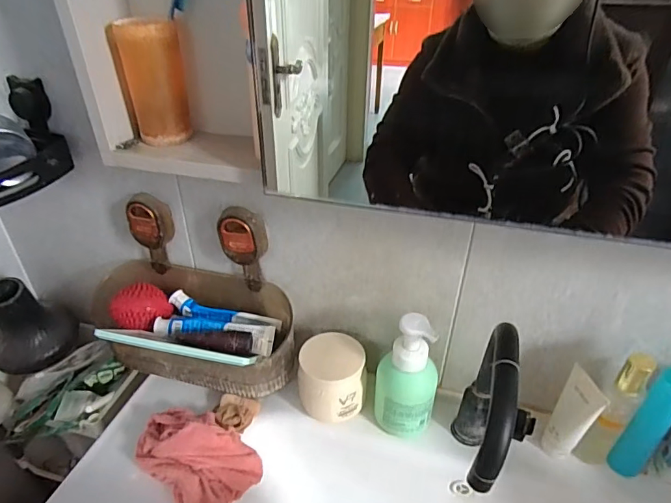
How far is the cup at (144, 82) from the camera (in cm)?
54.0
